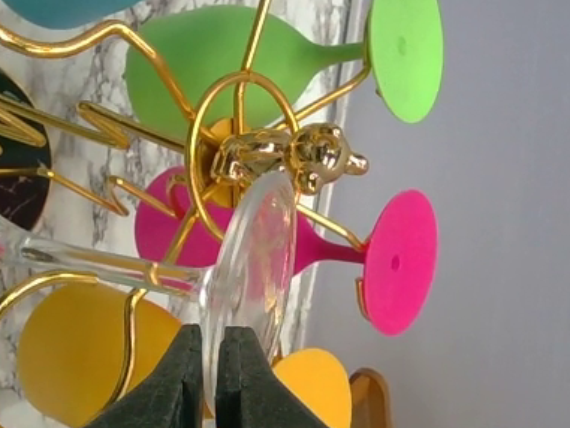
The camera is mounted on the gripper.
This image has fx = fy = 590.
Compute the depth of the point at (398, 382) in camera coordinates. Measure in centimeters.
Its depth is about 71.4 cm.

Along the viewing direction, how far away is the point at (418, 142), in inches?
Roughly 30.1 in from the viewpoint.

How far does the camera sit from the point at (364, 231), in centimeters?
Looks like 78.3 cm.

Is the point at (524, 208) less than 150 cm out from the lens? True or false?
true

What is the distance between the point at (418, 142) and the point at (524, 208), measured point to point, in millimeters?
roughly 157 mm

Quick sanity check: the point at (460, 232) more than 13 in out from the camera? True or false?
true

